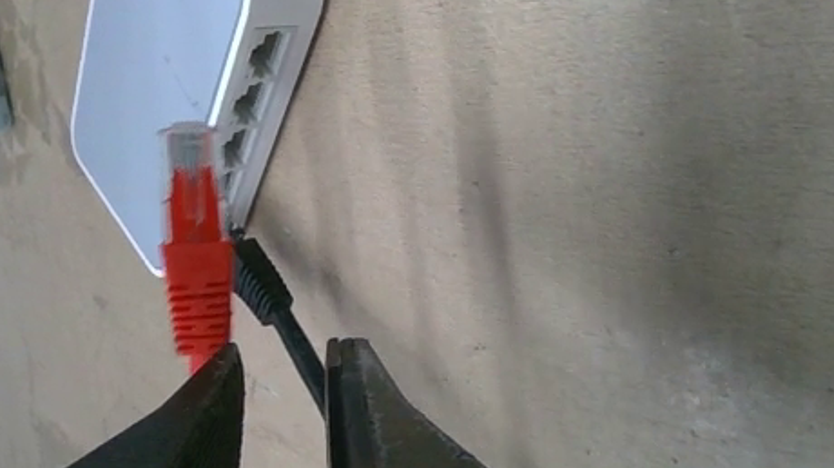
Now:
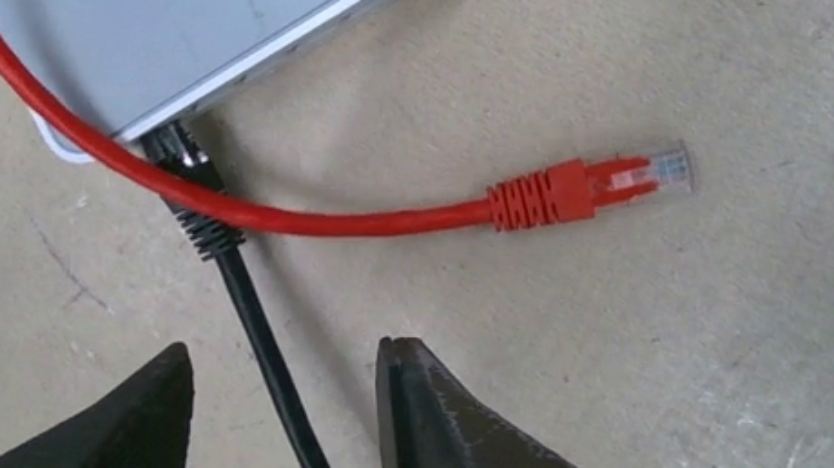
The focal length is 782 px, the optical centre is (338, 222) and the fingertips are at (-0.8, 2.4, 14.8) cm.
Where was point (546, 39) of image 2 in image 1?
out of view
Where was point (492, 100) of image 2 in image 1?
[415, 77]
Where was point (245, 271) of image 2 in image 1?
[299, 327]
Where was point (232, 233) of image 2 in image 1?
[280, 294]
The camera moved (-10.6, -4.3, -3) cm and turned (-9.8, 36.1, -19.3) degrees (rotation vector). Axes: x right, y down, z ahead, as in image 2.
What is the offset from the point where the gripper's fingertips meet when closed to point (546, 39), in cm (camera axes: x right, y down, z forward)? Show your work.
In image 1: out of view, so can't triangulate
Depth by eye ~ 17.2 cm
Right of the camera = (x - centre x) * depth / focal length = (546 - 338) * 17.2 / 782 = 4.6 cm
Down from the camera = (y - centre y) * depth / focal length = (39 - 222) * 17.2 / 782 = -4.0 cm
Offset = (right, down, depth) - fingertips = (4.6, -4.0, 17.2) - (-0.8, 2.4, 14.8) = (5.4, -6.4, 2.4) cm
Between the fingers? no
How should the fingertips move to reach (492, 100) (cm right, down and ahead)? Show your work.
In image 1: (415, 77)
Lens distortion: small
Without the rotation = (415, 77) rotated by (9.8, -36.1, 19.3) degrees = (-38, -153)
Shift in x = -38 - 492 = -530 px
Pixels from centre = -38 - 338 = -376 px
Depth = (focal length * move right - pixels from centre * move ahead) / shift = (782 * (-10.6) - (-376) * (-3)) / (-530) = (-8289.2 - 1128) / (-530) = -9417.2 / (-530) = 17.8 cm
Right of the camera = (x - centre x) * depth / focal length = (492 - 338) * 17.8 / 782 = 3.5 cm
Down from the camera = (y - centre y) * depth / focal length = (100 - 222) * 17.8 / 782 = -2.8 cm
Offset = (right, down, depth) - fingertips = (3.5, -2.8, 17.8) - (-0.8, 2.4, 14.8) = (4.3, -5.2, 3.0) cm
Between the fingers? no
